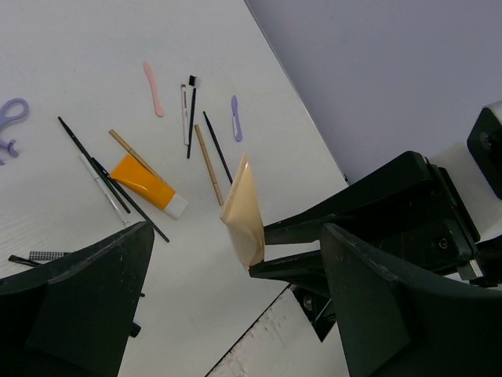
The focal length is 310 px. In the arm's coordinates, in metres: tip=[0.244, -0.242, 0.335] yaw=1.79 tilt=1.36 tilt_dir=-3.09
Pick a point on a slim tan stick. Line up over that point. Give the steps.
Slim tan stick: pixel (198, 129)
Spot straight below the gripper: (93, 288)
Gap right in the image ~ 0.117 m
Gap up in the image ~ 0.281 m
Image right, in the arm's axes = (cos(yaw), sin(yaw)) = (cos(1.79), sin(1.79)) = (-0.217, 0.976)
Image up, in the arm's axes = (-sin(yaw), cos(yaw)) = (-0.976, -0.217)
Move = gap right * image right + gap up * image up = 0.117 * (-0.217, 0.976) + 0.281 * (-0.976, -0.217) = (-0.300, 0.053) m
Goal = tip + move = (0.244, -0.242) + (-0.300, 0.053) = (-0.056, -0.189) m
Length of the move = sqrt((-0.300)**2 + 0.053**2) = 0.305 m
Lined up already (within 0.02 m)? 0.305 >= 0.02, so no
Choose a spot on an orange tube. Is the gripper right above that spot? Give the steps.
Orange tube: pixel (129, 173)
Spot straight below the gripper: (93, 288)
Gap right in the image ~ 0.015 m
Gap up in the image ~ 0.161 m
Image right, in the arm's axes = (cos(yaw), sin(yaw)) = (cos(1.79), sin(1.79)) = (-0.217, 0.976)
Image up, in the arm's axes = (-sin(yaw), cos(yaw)) = (-0.976, -0.217)
Move = gap right * image right + gap up * image up = 0.015 * (-0.217, 0.976) + 0.161 * (-0.976, -0.217) = (-0.160, -0.020) m
Goal = tip + move = (0.244, -0.242) + (-0.160, -0.020) = (0.084, -0.262) m
Length of the move = sqrt((-0.160)**2 + (-0.020)**2) = 0.161 m
Lined up (within 0.02 m)? 0.161 >= 0.02, so no
